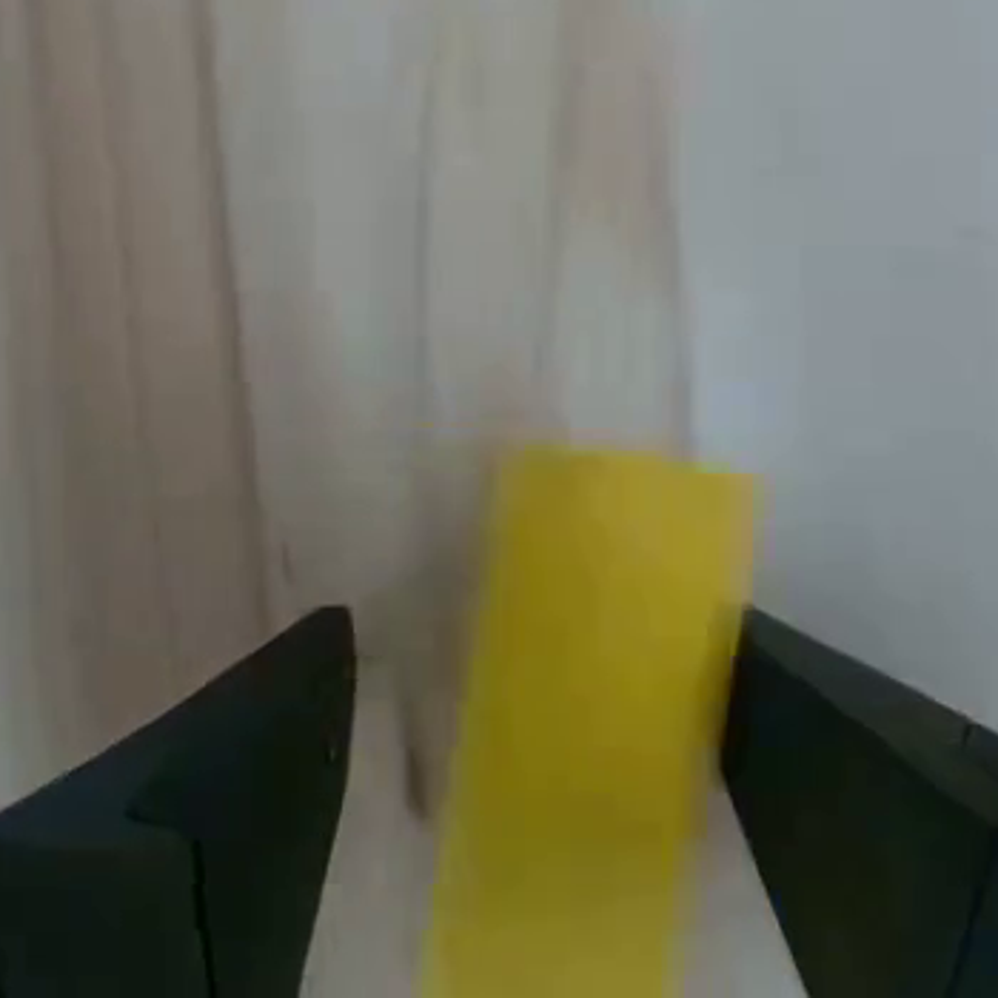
- What is the fingertip distance to the yellow bar block at pixel (591, 697)?
- 1.4 centimetres
